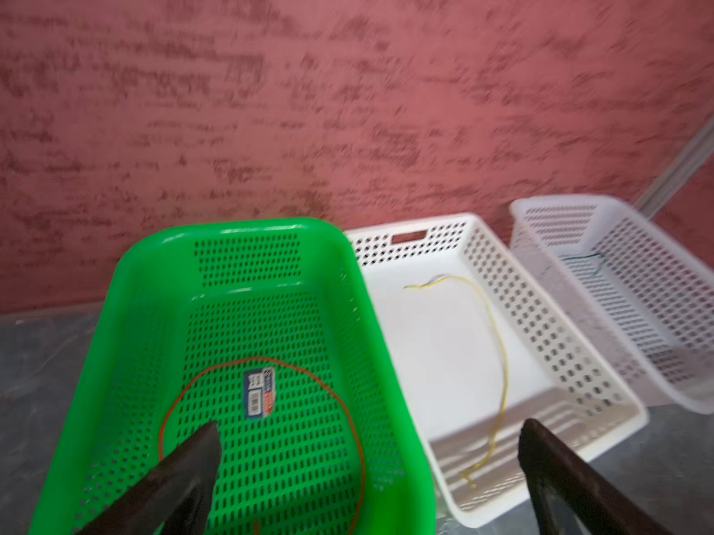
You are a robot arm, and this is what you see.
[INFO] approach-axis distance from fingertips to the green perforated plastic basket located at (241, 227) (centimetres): 31
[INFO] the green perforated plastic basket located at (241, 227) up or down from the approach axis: down
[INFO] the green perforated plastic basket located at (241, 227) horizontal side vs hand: left
